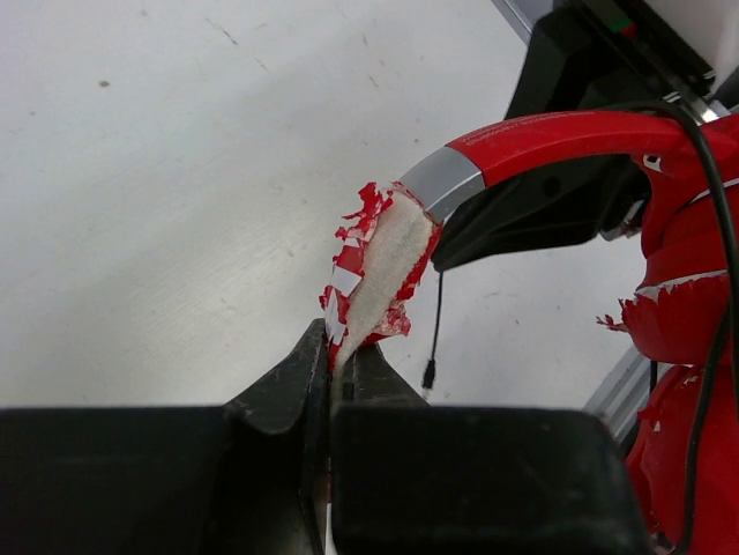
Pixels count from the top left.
Out of the headband at (375, 272) and the cups at (680, 312), which one is the farther away?
cups
Out of the point at (261, 245) and the point at (411, 113), which one is the farther away?
point at (411, 113)
Out of the point at (276, 302) and the point at (599, 174), which one is the farther away?
point at (276, 302)
